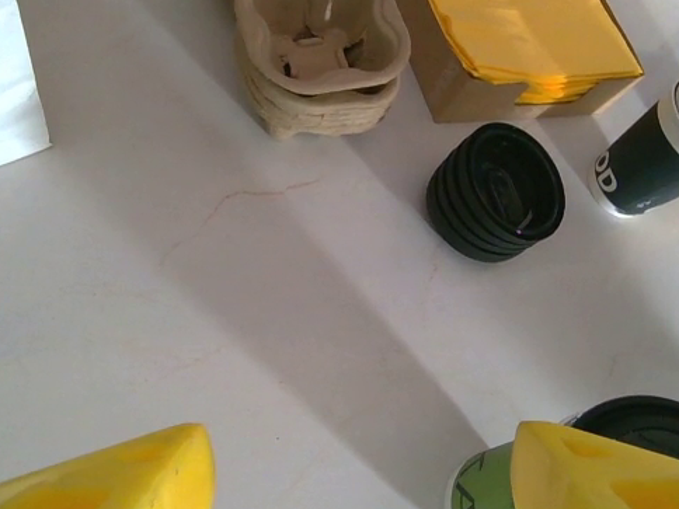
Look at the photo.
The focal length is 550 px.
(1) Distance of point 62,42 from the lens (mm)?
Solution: 380 mm
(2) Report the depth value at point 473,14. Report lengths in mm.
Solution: 448 mm
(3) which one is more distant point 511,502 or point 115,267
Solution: point 115,267
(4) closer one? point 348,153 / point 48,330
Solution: point 48,330
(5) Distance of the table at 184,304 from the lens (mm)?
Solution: 337 mm
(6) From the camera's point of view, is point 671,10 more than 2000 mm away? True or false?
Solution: false
